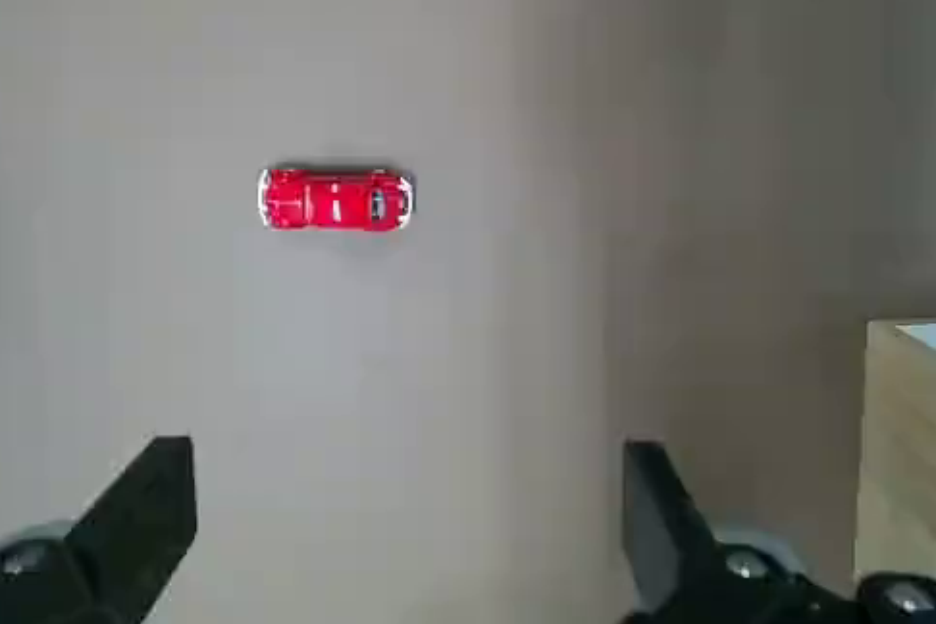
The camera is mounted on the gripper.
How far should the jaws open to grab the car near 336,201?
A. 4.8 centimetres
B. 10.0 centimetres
A.
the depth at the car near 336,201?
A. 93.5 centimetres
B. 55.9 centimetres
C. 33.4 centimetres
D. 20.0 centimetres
B.
